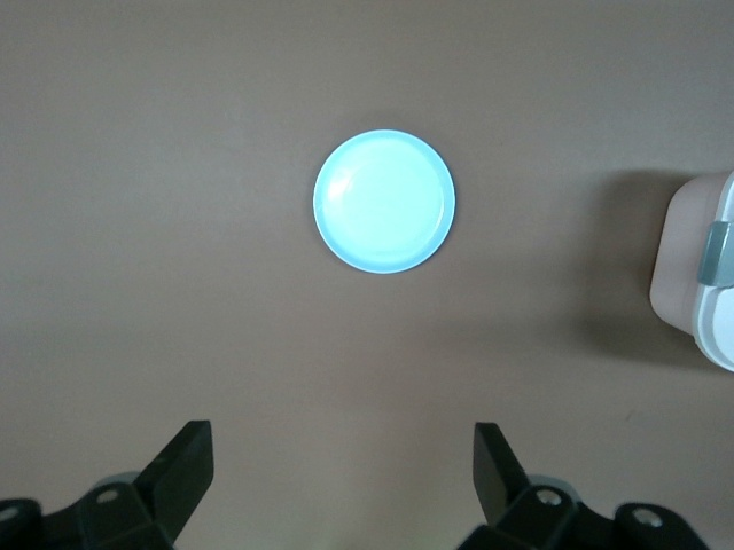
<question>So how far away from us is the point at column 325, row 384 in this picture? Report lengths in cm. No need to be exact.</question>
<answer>About 64 centimetres from the camera.</answer>
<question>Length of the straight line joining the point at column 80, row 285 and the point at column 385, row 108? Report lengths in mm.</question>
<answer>They're about 504 millimetres apart.</answer>
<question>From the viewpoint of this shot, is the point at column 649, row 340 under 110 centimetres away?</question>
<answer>Yep.</answer>
